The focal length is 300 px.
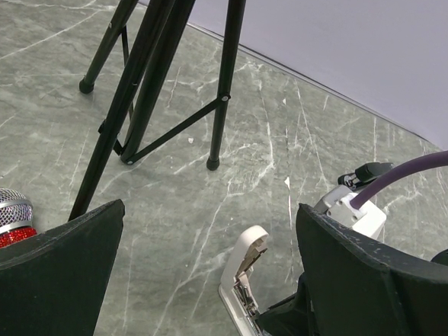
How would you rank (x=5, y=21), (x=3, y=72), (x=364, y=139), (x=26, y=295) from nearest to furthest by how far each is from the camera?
(x=26, y=295) → (x=3, y=72) → (x=5, y=21) → (x=364, y=139)

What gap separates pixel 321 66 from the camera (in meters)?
0.699

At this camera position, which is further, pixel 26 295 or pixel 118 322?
pixel 118 322

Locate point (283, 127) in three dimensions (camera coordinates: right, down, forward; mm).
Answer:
(114, -77, 573)

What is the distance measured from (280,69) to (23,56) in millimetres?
487

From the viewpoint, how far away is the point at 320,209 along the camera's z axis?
222 mm

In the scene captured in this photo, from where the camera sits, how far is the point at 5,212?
265 millimetres

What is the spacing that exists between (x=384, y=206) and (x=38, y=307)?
2.053 feet

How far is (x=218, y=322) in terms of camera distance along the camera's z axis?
0.343 m

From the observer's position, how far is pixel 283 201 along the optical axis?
1.572 ft

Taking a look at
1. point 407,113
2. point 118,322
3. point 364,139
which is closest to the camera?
point 118,322

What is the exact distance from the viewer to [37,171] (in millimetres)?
340

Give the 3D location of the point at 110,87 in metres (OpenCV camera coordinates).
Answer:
(-0.169, -0.121, 0.445)

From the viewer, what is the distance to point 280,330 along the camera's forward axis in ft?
0.958

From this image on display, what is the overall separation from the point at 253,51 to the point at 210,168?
0.352 metres

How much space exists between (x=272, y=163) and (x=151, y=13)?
0.362 metres

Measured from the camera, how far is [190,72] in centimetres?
53.8

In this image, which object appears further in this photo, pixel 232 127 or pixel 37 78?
pixel 232 127

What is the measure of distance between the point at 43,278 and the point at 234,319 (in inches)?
12.17

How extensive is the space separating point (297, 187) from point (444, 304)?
46.4cm

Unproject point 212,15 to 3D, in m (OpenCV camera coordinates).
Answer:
(-0.023, -0.317, 0.619)

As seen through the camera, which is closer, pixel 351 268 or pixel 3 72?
pixel 351 268

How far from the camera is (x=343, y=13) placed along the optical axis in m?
0.596
